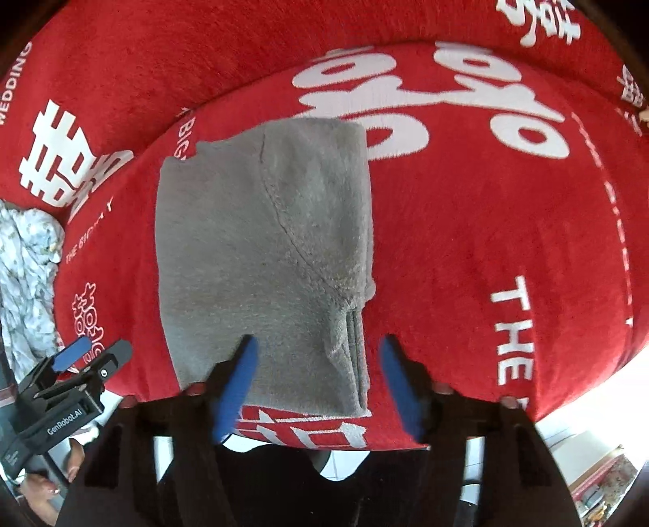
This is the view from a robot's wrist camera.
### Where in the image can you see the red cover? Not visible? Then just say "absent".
(486, 223)

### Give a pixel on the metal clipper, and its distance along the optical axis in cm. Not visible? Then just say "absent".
absent

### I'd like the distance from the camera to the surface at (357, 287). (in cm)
17.0 centimetres

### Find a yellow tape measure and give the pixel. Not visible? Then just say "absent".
absent

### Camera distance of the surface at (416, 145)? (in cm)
20.6 centimetres

